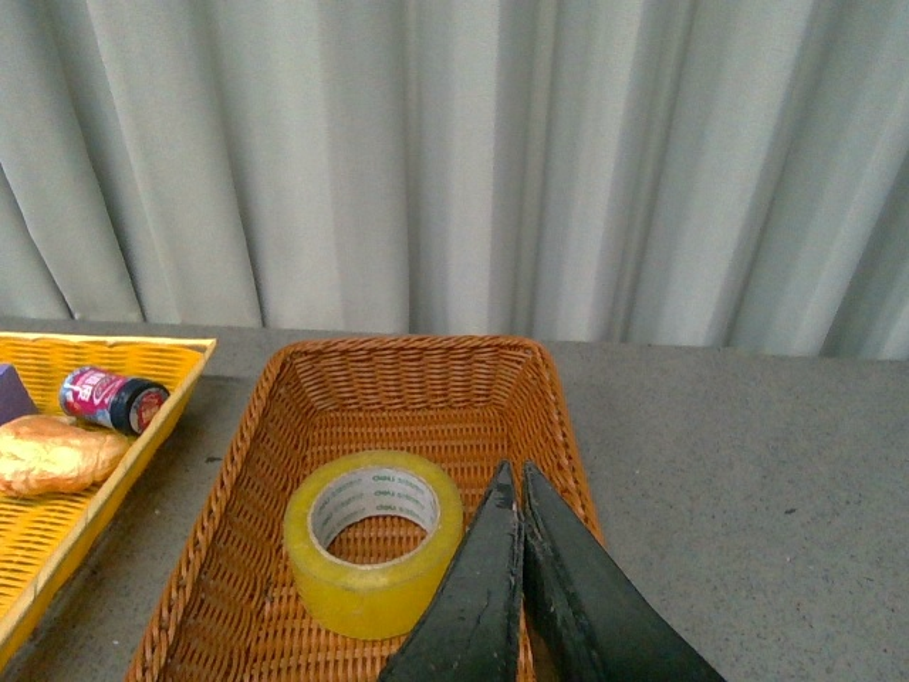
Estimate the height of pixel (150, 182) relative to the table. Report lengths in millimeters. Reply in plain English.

It's 182mm up.

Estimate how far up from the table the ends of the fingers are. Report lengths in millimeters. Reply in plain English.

I'd estimate 264mm.

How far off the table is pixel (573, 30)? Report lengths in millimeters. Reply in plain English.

Its height is 317mm.

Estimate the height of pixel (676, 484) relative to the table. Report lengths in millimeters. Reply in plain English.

Its height is 0mm.

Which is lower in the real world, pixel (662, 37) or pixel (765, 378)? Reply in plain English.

It's pixel (765, 378).

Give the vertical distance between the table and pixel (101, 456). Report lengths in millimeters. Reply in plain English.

It's 37mm up.

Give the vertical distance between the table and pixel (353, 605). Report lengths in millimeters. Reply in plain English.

Its height is 49mm.

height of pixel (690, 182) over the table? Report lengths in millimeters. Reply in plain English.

It's 183mm up.

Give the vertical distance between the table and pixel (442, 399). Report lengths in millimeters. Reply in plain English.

It's 23mm up.

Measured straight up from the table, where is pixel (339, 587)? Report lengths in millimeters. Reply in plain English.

It's 63mm up.

